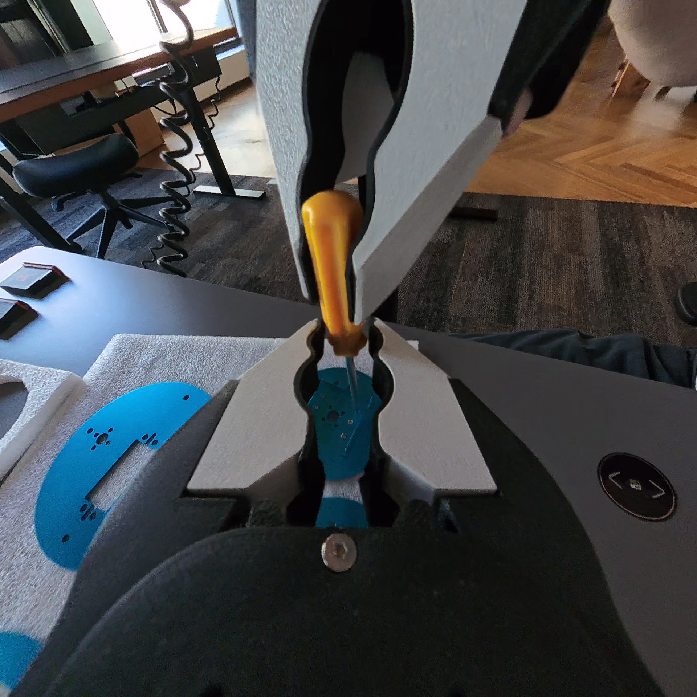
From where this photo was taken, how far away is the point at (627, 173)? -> 164 centimeters
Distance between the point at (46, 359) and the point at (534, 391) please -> 41 centimeters
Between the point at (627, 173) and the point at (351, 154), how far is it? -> 238 centimeters
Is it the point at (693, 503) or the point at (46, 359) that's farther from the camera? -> The point at (46, 359)
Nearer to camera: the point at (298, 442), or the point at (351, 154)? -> The point at (298, 442)
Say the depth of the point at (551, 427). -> 18 centimeters
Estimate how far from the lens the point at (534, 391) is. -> 20 centimeters
